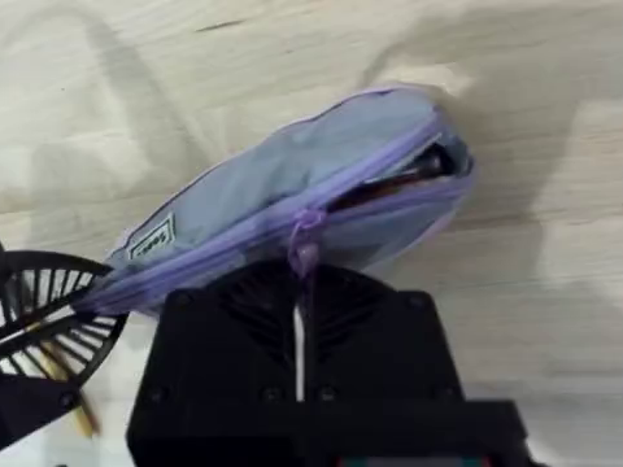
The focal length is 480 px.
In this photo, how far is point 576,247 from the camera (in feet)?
0.850

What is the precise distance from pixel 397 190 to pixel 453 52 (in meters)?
0.099

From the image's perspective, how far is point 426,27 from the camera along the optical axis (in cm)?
25.1

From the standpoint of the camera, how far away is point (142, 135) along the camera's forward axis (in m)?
0.305

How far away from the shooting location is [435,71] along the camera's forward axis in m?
0.255

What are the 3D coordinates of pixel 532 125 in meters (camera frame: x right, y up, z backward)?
(0.115, 0.057, -0.250)

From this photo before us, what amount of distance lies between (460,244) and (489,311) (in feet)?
0.142

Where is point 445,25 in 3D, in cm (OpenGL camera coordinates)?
(7.0, 10.9, -24.9)

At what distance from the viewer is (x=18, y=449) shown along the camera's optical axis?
403mm

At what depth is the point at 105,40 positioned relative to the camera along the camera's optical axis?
0.296 meters

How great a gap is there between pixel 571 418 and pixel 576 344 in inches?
1.82

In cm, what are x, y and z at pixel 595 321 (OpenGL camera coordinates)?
(15.5, -4.8, -26.5)

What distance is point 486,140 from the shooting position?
25.7 centimetres

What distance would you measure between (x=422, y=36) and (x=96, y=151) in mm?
219

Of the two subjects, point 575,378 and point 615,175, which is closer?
point 615,175

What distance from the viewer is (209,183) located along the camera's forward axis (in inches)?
9.65

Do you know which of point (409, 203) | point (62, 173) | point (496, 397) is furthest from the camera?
point (62, 173)

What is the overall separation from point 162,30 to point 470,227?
0.217 meters

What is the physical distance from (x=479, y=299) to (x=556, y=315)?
0.041 meters

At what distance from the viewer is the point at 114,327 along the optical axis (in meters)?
0.241

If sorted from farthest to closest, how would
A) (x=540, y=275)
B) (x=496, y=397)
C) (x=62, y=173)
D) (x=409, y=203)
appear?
(x=62, y=173)
(x=496, y=397)
(x=540, y=275)
(x=409, y=203)

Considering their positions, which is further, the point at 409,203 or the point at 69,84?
the point at 69,84

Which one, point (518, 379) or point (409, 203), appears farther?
point (518, 379)
